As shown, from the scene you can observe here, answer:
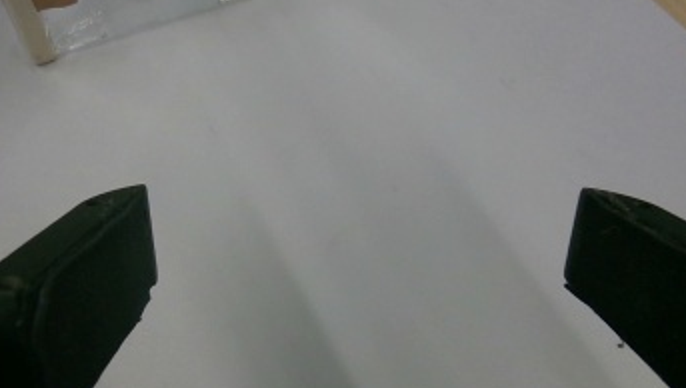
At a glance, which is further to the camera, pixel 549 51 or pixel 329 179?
pixel 549 51

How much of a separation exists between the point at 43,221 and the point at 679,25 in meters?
0.379

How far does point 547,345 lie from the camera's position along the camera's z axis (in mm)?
186

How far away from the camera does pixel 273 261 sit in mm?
182

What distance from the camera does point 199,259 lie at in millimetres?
177

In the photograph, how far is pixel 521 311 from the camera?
190 mm

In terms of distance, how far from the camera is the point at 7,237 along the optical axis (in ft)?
0.553

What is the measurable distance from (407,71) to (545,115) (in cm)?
7.8

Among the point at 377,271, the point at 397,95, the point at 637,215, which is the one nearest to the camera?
the point at 637,215

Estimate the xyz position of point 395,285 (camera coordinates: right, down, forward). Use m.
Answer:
(0.022, 0.038, 0.186)

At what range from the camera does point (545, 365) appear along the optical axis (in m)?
0.182

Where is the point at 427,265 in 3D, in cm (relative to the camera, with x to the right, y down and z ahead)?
(3.6, 3.1, 19.2)

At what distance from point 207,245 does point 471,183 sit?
126 millimetres

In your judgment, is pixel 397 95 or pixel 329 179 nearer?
pixel 329 179

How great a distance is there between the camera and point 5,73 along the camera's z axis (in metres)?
0.199

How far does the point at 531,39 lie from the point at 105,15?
0.243 m

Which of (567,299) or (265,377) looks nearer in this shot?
(265,377)

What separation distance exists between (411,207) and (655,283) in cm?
12.9

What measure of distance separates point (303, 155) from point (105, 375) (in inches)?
4.68

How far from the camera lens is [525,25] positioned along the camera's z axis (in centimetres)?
26.5

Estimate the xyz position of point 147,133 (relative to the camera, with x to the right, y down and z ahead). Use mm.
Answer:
(-91, -28, 197)

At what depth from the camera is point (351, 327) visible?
176mm

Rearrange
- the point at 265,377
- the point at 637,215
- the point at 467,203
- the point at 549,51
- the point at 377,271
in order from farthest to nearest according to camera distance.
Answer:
1. the point at 549,51
2. the point at 467,203
3. the point at 377,271
4. the point at 265,377
5. the point at 637,215
